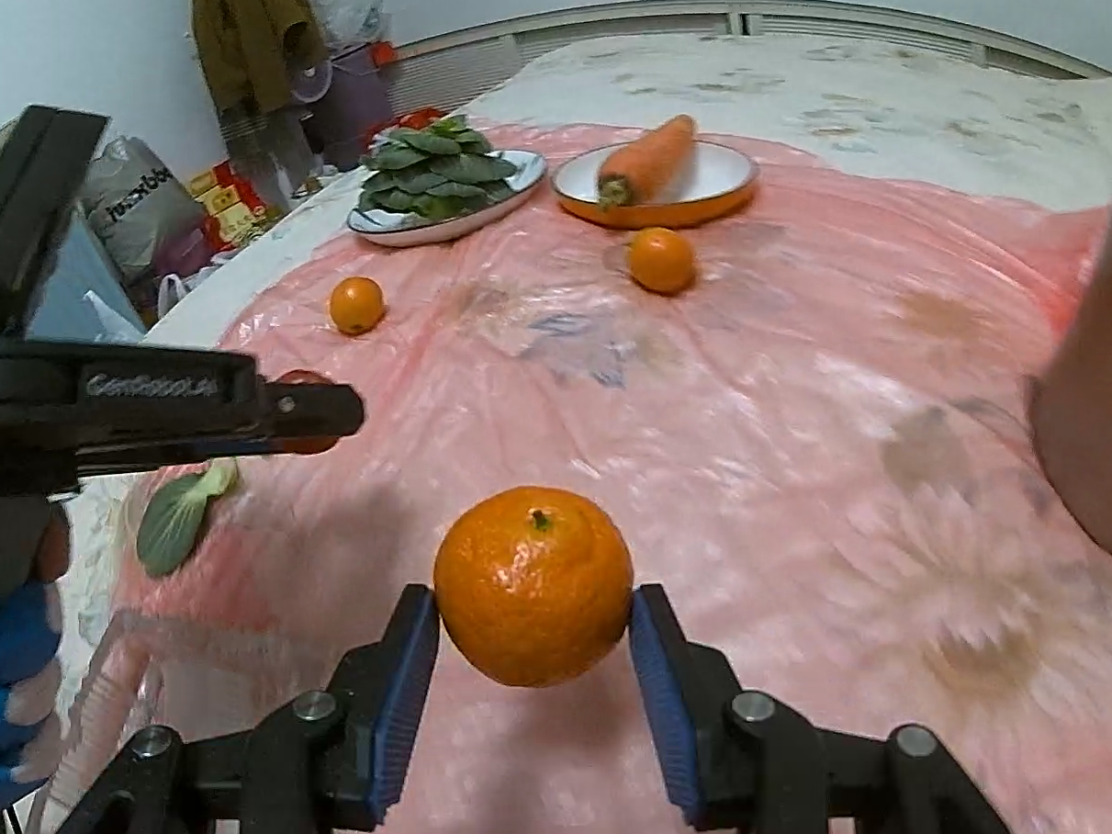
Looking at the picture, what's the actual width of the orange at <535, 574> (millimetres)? ~41 millimetres
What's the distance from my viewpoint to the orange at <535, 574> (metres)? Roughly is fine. ~0.11 metres
